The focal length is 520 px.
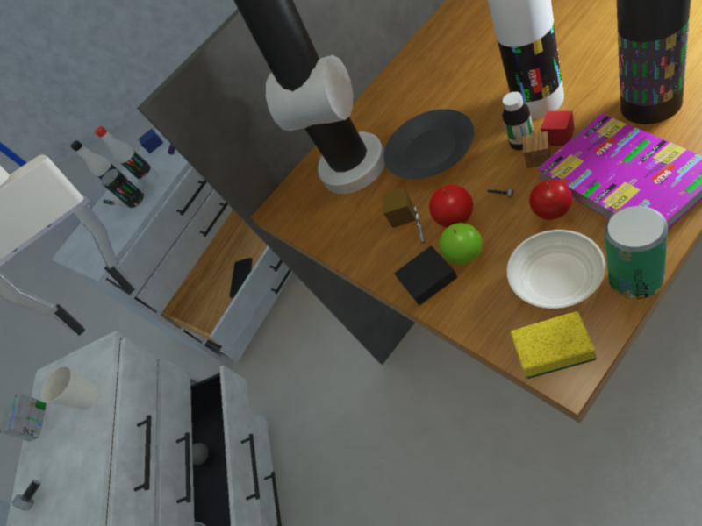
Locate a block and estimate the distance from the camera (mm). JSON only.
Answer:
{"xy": [397, 208], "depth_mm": 898}

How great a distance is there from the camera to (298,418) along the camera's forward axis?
1734 mm

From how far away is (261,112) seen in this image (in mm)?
1043

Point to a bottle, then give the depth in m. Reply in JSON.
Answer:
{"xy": [516, 119], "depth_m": 0.858}

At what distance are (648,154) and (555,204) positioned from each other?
15.9cm

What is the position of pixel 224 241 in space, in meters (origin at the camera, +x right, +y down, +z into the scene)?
(-0.474, -0.080, 1.955)

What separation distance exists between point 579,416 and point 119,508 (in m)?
0.885

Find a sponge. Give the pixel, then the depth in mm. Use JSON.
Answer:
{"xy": [553, 344], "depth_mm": 670}

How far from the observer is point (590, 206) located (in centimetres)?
78.9

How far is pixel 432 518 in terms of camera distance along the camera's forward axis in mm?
1398

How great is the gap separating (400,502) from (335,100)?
111.4 cm

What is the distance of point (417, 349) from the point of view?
1.690 metres

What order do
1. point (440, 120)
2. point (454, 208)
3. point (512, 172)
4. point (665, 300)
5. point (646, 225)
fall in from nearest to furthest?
point (646, 225) → point (454, 208) → point (512, 172) → point (440, 120) → point (665, 300)

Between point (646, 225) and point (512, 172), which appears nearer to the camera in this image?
point (646, 225)

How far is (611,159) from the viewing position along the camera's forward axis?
31.29 inches

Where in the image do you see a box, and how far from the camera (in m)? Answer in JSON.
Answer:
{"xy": [426, 275], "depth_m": 0.822}

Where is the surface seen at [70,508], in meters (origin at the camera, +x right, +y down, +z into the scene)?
(-0.558, 0.488, 1.040)

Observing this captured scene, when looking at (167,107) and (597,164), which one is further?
(167,107)

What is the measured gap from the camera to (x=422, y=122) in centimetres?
103.9

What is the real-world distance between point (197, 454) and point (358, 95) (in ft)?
3.361

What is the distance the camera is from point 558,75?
886mm
